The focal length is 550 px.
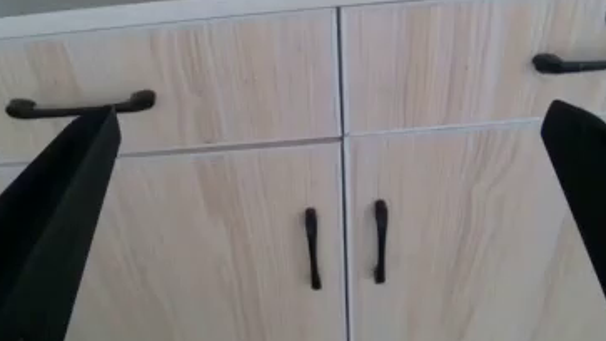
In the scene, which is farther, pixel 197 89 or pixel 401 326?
pixel 401 326

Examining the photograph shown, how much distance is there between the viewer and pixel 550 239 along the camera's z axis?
0.637 m

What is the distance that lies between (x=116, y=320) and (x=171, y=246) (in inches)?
7.79

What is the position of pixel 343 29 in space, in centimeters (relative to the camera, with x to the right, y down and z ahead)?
(3.0, -11.0, 42.1)

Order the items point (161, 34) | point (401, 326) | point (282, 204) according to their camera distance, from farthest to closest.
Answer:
point (401, 326)
point (282, 204)
point (161, 34)

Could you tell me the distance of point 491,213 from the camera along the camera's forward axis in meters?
0.593

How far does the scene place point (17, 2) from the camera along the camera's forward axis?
1.408 ft

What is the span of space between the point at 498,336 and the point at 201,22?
0.627 m

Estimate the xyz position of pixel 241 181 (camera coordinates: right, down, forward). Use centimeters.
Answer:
(-6.1, 1.0, 53.1)

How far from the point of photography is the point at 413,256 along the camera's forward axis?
638 mm

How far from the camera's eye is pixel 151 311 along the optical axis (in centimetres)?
71.2

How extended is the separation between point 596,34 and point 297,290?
427 mm

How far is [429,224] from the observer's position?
0.598 m

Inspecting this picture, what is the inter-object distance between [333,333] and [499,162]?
35.4 cm

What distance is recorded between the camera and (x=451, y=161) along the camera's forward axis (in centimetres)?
53.1

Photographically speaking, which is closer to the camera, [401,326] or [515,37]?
[515,37]

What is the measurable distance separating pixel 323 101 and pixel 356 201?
0.450 feet

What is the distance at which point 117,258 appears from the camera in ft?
2.033

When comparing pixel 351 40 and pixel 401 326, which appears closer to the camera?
pixel 351 40

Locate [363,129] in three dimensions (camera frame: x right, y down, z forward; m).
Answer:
(0.053, -0.037, 0.493)

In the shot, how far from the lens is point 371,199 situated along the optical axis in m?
0.562

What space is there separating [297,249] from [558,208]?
0.286 metres

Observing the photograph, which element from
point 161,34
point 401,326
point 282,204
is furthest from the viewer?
point 401,326
